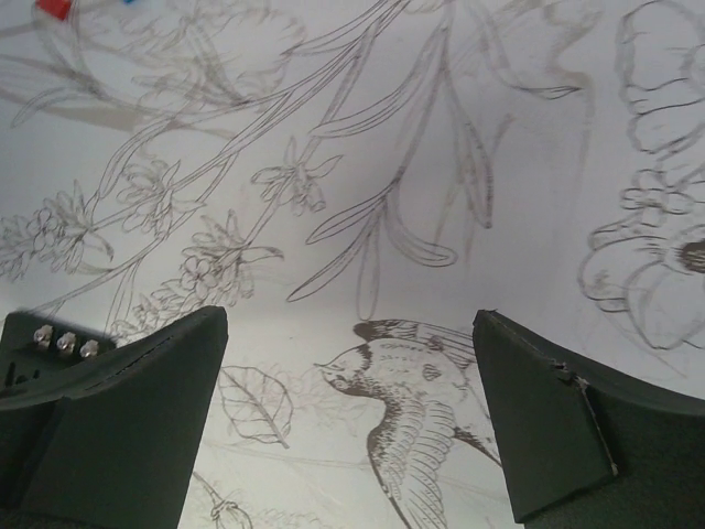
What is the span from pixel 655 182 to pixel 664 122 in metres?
0.025

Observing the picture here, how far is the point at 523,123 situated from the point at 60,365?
25.1 centimetres

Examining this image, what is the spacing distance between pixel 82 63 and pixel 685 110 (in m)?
0.304

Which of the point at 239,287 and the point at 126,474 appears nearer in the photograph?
the point at 126,474

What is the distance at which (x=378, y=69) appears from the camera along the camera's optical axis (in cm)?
20.7

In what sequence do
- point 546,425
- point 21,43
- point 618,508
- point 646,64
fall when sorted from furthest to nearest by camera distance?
point 21,43, point 646,64, point 546,425, point 618,508

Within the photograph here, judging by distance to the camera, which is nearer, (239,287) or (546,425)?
(546,425)

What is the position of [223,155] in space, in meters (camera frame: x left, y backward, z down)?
(0.068, -0.221, -0.057)

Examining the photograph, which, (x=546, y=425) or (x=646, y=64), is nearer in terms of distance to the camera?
(x=546, y=425)

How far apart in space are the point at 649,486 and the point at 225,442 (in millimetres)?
193

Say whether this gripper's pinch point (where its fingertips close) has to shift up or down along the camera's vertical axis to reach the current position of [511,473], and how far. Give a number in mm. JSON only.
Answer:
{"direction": "down", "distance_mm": 37}

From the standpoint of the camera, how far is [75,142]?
24.1 centimetres

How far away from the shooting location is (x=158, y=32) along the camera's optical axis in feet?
0.765

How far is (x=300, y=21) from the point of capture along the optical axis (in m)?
0.216

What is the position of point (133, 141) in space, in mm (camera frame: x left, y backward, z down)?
(121, -233, -68)

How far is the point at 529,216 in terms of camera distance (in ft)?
0.622

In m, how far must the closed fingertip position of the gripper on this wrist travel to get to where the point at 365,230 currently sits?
0.066

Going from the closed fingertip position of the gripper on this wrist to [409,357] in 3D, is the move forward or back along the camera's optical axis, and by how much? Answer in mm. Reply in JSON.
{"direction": "forward", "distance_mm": 48}

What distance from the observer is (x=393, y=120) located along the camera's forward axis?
204mm

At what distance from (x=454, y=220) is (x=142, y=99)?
0.179m

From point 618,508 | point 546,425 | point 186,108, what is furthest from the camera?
point 186,108

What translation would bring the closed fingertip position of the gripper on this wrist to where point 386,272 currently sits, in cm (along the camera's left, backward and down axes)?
(-2.0, -5.3, -1.5)

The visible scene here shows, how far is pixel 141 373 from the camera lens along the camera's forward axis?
0.090 m

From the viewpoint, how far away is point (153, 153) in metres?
0.230

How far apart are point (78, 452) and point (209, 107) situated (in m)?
0.194

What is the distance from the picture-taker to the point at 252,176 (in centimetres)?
21.8

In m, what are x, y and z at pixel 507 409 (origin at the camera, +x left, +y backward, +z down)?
(-0.042, -0.119, 0.039)
